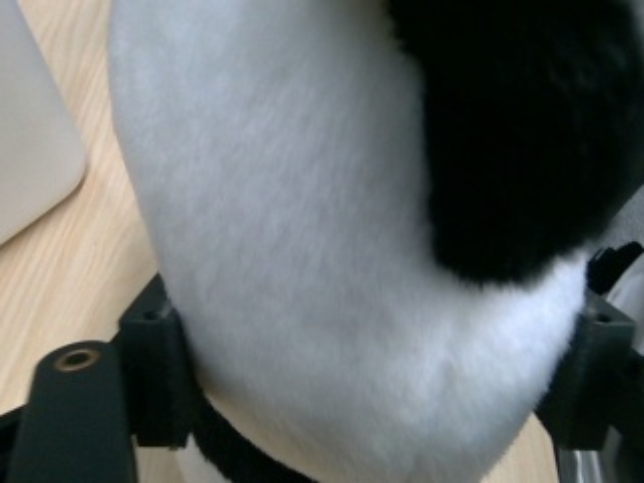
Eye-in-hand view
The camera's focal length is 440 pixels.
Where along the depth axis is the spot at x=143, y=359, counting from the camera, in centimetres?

7.2

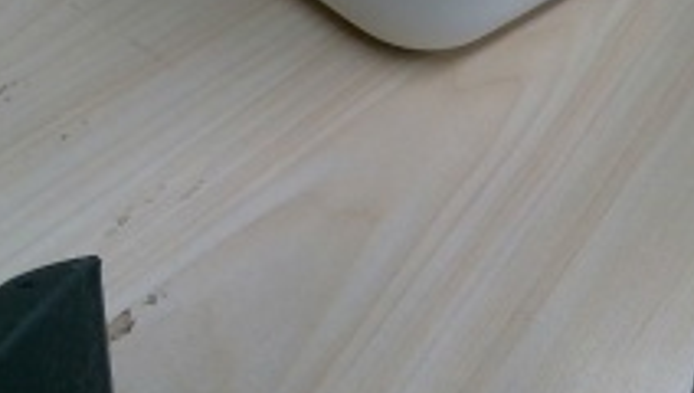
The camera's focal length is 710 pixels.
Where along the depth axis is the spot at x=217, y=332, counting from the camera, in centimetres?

16.5

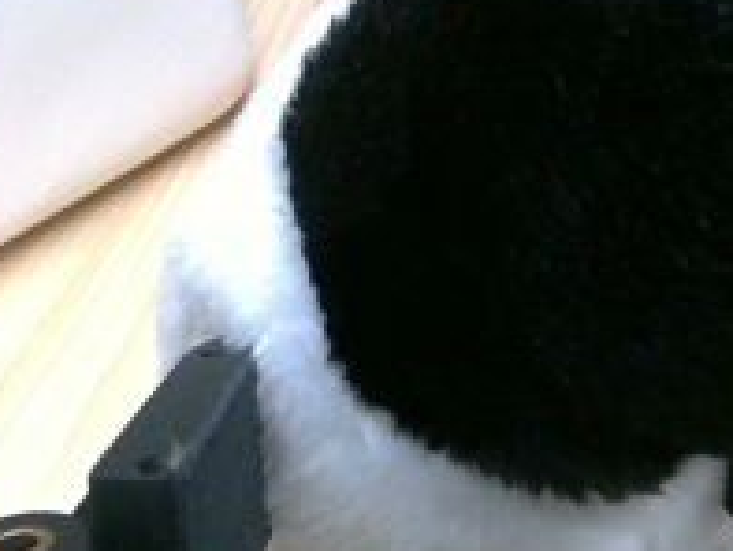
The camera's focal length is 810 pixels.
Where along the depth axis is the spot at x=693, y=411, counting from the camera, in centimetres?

7.3

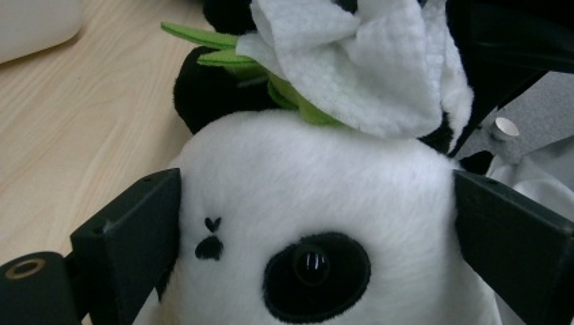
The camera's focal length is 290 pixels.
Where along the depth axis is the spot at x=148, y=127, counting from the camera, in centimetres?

21.1

